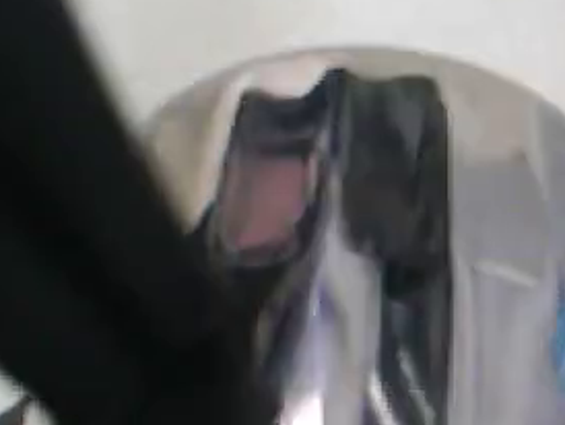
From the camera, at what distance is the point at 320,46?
0.234 m

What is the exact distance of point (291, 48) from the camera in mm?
235

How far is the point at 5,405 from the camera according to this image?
247 millimetres

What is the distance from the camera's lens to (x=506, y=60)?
0.233 meters
